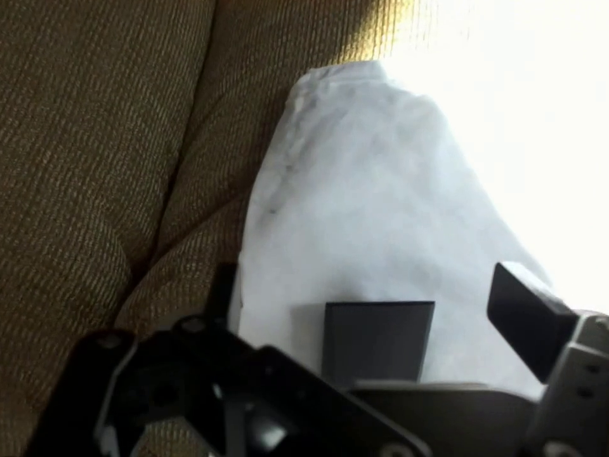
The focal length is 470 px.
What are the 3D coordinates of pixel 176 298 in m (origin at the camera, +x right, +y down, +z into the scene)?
(-0.067, 0.036, 0.237)

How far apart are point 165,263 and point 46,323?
2.72 inches

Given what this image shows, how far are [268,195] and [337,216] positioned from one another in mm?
37

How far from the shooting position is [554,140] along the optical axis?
248 mm

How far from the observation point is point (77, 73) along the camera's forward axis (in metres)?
0.270

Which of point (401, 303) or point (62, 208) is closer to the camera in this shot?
point (401, 303)

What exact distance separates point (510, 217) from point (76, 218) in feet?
0.763

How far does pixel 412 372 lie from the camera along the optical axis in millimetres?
221

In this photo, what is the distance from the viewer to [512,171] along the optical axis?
0.241m

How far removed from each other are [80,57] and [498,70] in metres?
0.241

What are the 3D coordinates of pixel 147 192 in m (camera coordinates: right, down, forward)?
(-0.102, -0.023, 0.297)

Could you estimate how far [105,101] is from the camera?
0.276m

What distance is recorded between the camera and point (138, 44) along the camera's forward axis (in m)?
0.294

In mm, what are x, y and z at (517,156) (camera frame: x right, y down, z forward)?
(107, -36, 243)

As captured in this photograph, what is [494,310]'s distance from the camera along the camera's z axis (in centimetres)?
16.1

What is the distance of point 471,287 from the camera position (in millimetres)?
227

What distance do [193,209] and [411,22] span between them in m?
0.172

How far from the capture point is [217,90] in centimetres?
31.7

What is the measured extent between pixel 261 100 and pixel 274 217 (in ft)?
0.328

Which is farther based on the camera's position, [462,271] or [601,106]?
[601,106]
